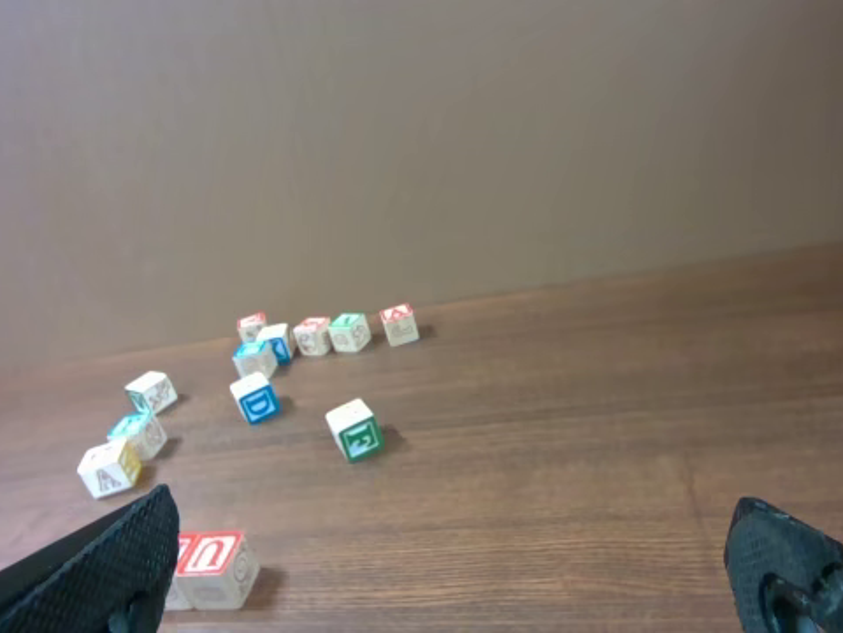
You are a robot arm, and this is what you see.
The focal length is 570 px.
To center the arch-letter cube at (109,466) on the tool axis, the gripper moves 26.7cm to the left and 21.7cm down.
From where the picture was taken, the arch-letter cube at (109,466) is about 43.7cm away.
